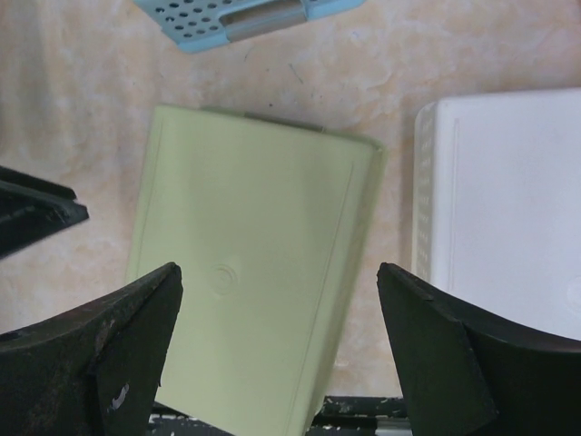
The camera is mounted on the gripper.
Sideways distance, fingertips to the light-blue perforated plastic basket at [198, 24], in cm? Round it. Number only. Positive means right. -8
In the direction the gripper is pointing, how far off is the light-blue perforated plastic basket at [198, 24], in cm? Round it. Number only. 28
